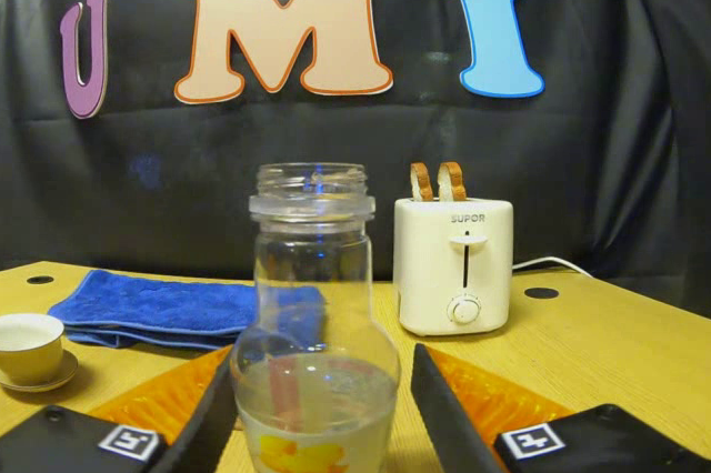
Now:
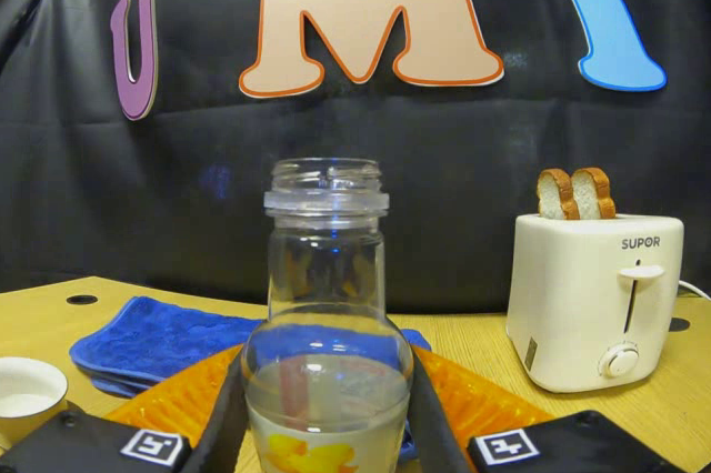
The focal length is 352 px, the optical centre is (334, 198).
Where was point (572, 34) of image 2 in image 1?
[459, 49]
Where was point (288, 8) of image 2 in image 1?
[217, 26]
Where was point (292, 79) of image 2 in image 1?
[218, 88]
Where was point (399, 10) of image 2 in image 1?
[310, 30]
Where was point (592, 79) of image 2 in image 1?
[471, 87]
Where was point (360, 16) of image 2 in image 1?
[277, 34]
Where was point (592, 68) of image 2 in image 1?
[472, 78]
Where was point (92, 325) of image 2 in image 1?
[58, 297]
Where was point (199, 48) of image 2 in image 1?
[141, 55]
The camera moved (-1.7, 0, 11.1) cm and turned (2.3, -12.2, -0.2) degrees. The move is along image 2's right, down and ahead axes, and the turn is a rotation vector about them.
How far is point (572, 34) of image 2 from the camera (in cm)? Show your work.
In image 1: (459, 49)
Lens distortion: too large to triangulate
Estimated depth ≈ 35.5 cm
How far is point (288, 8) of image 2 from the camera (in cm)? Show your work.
In image 1: (217, 26)
Lens distortion: too large to triangulate
Estimated depth ≈ 43.9 cm
